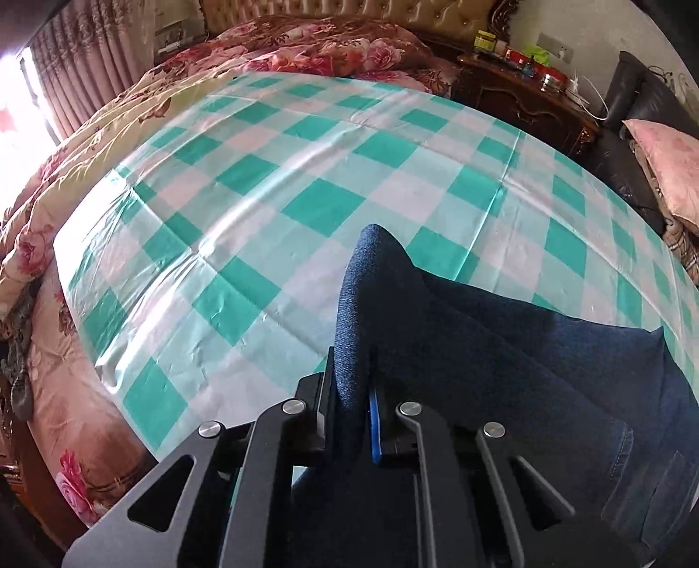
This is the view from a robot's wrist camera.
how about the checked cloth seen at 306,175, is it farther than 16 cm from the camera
Yes.
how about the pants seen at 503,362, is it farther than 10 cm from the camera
Yes.
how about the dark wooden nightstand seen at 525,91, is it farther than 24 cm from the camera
Yes.
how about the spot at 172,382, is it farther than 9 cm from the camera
Yes.
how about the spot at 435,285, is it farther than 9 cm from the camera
Yes.
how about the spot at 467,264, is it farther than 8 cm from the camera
Yes.
